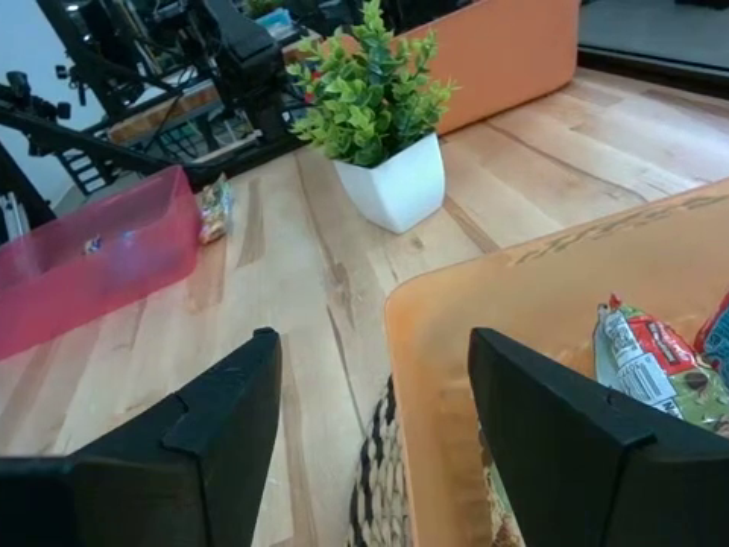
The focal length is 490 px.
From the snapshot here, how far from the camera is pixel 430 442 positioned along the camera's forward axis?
0.212 metres

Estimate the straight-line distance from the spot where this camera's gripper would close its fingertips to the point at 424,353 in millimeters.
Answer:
140

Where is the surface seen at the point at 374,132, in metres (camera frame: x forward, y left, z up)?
(0.354, -0.007, 0.101)

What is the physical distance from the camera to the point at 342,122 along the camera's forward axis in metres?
0.354

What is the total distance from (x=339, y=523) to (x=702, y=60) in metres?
0.482

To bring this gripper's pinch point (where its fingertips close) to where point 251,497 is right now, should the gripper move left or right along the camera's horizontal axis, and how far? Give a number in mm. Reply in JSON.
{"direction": "left", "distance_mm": 24}

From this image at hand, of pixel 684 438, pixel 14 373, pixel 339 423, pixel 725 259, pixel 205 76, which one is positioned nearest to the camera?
pixel 684 438

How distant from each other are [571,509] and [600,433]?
0.59 inches

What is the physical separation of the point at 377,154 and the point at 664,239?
0.203 m

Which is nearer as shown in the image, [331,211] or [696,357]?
[696,357]

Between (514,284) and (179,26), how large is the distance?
5.007ft

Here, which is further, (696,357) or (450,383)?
(450,383)

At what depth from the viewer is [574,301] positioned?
24.1 cm

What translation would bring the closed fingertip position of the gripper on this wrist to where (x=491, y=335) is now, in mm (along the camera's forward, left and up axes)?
(-7, -21, 5)

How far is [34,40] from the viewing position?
2131 millimetres

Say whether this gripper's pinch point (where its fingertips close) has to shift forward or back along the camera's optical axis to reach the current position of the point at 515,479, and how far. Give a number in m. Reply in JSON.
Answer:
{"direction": "back", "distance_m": 0.022}

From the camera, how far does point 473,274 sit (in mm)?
232

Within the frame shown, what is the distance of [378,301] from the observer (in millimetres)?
354

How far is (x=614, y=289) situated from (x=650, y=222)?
34mm

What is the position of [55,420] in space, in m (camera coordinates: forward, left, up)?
(0.371, 0.241, -0.114)

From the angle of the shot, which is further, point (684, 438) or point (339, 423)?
point (339, 423)

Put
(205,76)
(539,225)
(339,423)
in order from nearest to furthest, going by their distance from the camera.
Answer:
(339,423), (539,225), (205,76)

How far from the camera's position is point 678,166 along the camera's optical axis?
361mm

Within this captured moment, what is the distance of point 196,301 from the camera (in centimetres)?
44.7

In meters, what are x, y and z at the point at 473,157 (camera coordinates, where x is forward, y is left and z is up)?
(0.488, -0.106, 0.114)

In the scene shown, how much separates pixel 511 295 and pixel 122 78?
2.208m

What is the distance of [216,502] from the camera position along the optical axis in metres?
0.065
